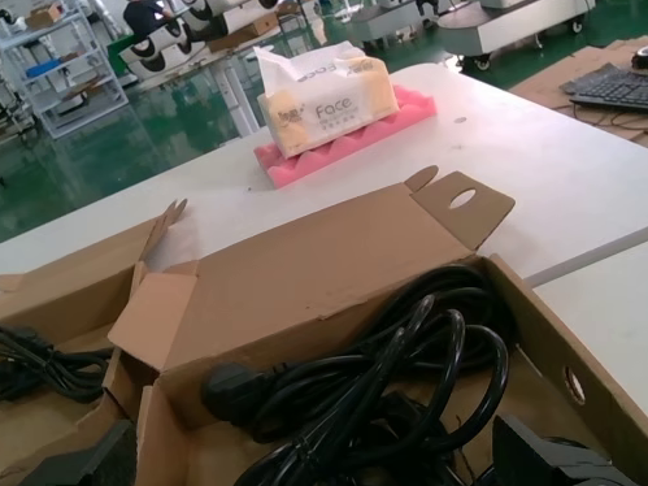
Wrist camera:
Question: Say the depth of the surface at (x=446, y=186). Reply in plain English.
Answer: The depth of the surface at (x=446, y=186) is 0.463 metres.

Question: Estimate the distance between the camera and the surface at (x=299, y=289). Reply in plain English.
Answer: The range from the camera to the surface at (x=299, y=289) is 0.399 metres.

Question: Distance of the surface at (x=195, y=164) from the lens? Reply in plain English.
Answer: In this image, the depth of the surface at (x=195, y=164) is roughly 0.837 metres.

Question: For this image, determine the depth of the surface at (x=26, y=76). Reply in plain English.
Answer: The surface at (x=26, y=76) appears at a camera distance of 5.087 metres.

